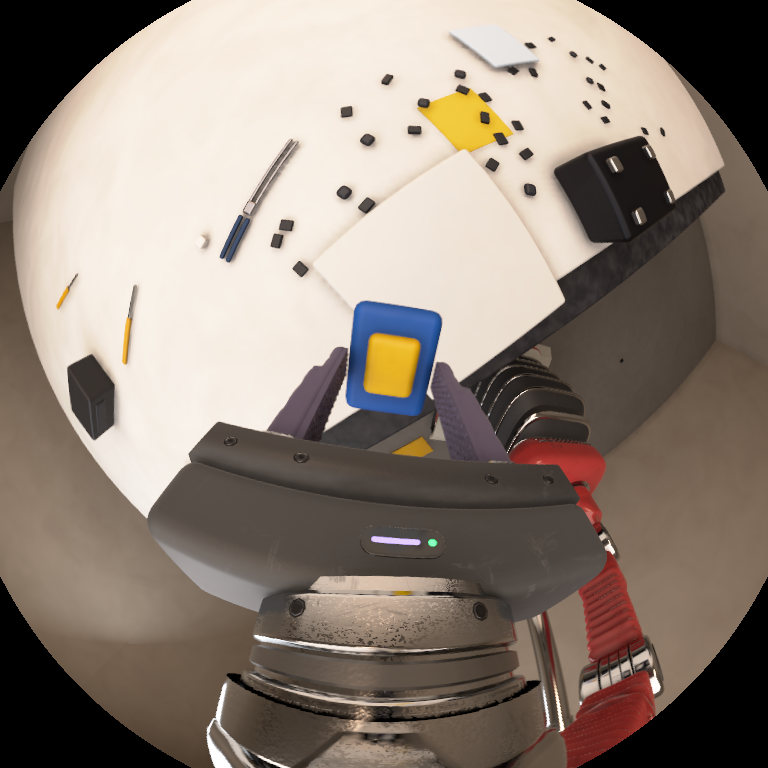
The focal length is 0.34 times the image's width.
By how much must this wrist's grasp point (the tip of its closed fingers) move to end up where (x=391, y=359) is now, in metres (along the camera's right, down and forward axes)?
(0.000, -0.006, -0.015)

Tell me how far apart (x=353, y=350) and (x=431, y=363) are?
63mm

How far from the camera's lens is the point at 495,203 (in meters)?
0.349

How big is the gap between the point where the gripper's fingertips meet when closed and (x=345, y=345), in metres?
0.308

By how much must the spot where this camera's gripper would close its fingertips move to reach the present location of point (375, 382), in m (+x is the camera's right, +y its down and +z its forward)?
(-0.012, 0.012, -0.006)

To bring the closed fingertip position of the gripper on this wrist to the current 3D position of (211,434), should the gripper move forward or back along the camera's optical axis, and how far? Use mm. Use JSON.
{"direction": "back", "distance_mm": 138}

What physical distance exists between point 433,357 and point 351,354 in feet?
0.214

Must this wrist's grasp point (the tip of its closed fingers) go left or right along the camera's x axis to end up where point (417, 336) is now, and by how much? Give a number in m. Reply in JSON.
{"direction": "right", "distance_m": 0.020}

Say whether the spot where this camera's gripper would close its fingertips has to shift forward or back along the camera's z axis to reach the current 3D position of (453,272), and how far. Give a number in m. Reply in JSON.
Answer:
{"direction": "forward", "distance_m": 0.203}

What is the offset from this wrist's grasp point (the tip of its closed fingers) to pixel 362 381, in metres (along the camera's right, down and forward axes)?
(-0.023, 0.011, 0.002)

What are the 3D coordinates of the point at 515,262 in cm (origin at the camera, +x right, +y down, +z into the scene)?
(24.0, -22.2, 39.5)

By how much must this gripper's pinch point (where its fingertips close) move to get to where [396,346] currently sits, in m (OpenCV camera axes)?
(0.004, -0.015, -0.019)

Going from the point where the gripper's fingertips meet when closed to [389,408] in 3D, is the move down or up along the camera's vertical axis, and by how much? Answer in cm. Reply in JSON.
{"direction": "down", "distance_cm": 3.4}

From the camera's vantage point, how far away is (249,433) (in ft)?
0.247

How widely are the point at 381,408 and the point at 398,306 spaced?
0.284 ft

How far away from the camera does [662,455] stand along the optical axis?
3.539ft

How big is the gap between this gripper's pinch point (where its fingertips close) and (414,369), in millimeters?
21

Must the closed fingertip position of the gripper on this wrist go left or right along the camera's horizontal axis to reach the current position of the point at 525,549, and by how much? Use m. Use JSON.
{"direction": "right", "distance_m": 0.030}

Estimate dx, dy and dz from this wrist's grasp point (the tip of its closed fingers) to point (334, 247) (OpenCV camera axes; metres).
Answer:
(-0.090, -0.221, 0.188)

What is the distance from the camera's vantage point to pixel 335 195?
1.242ft
